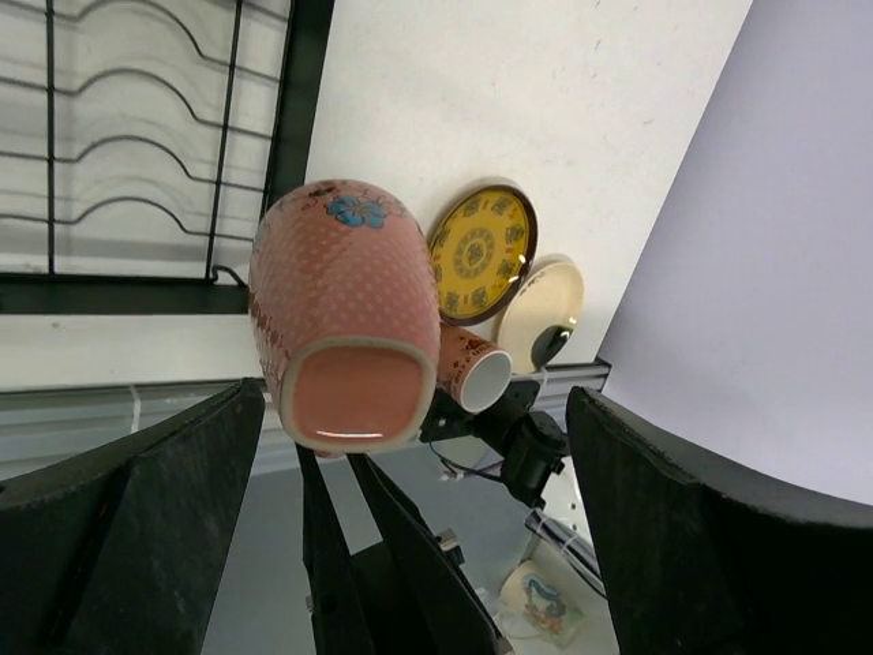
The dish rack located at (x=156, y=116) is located 284 millimetres from the end effector's fingertips.
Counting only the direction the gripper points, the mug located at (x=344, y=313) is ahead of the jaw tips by 20 millimetres.
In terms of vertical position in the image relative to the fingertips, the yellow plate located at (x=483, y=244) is further up.
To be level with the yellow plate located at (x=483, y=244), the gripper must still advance 341 millimetres.
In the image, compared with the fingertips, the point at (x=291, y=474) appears lower.
